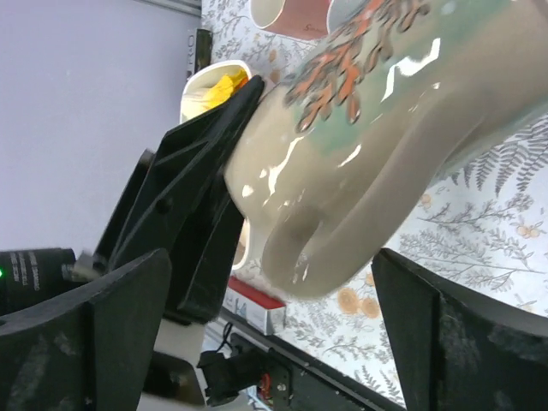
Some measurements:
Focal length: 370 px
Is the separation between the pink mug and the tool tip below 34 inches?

yes

